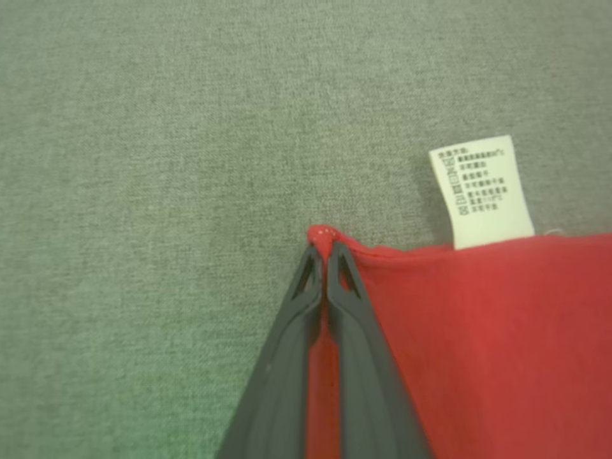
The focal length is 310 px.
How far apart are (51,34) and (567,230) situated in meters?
0.220

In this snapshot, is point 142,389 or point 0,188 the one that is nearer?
point 142,389

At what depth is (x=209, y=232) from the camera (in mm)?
106

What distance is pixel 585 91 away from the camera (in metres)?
0.121

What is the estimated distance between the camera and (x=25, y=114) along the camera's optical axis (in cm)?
12.3

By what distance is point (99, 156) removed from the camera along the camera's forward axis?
0.116 meters

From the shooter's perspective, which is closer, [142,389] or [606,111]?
[142,389]

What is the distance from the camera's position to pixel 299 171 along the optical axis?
4.46 inches

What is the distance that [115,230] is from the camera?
0.349 feet

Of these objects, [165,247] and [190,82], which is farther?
[190,82]

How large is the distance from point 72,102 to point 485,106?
0.527 feet

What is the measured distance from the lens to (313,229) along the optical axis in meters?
0.103

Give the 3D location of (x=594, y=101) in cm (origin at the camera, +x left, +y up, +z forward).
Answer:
(-11.7, 5.2, 11.9)

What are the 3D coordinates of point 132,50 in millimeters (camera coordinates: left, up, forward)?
(71, 74, 132)

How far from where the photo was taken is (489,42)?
0.130 m

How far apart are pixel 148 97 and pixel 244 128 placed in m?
0.041

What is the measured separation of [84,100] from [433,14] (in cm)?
14.8
